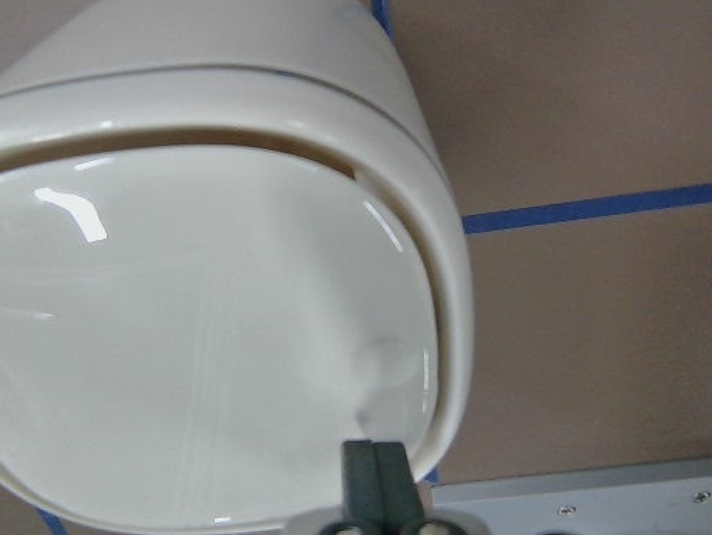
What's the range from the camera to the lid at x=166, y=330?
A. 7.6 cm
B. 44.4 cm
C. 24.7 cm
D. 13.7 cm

D

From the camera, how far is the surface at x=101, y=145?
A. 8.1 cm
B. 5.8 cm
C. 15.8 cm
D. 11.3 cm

D

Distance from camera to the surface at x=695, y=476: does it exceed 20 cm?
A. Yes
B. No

A

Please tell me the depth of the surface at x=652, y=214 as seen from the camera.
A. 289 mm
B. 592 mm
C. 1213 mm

A

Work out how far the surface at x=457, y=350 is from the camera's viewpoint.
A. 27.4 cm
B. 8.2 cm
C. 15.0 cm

C

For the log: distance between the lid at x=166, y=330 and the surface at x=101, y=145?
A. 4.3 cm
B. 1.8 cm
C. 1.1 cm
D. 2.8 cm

A

